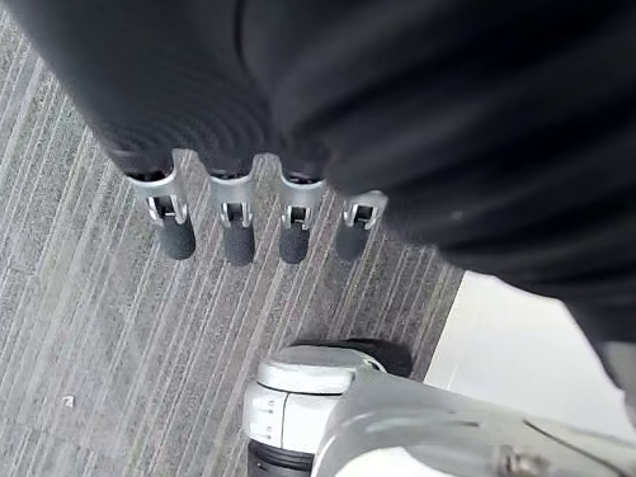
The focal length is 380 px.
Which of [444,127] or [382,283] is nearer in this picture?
[444,127]

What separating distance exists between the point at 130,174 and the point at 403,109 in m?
0.088

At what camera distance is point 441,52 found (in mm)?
57

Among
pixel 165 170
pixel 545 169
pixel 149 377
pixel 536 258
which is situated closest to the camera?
pixel 545 169

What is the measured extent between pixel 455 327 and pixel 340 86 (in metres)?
0.528

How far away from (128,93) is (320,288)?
1.620 ft

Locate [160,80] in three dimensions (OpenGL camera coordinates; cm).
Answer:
(-2.8, 2.8, -7.1)

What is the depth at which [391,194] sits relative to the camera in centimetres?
7.9

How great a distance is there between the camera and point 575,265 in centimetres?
8.3

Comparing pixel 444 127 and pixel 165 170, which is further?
pixel 165 170

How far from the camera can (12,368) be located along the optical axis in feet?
1.766

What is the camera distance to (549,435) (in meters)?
0.122

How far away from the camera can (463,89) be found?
59mm

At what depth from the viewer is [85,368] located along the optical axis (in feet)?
1.773

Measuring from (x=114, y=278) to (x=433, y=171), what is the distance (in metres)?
0.581

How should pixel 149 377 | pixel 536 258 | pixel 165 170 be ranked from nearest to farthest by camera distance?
1. pixel 536 258
2. pixel 165 170
3. pixel 149 377

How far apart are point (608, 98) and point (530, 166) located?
0.013 m

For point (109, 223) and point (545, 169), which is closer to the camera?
point (545, 169)

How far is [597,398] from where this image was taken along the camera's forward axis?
284 mm

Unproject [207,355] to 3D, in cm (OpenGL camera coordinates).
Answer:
(-16.0, -17.1, -54.4)

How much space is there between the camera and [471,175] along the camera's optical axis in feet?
0.223

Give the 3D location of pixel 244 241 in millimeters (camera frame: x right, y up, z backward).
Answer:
(-37, -2, -197)

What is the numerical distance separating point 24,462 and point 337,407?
576mm
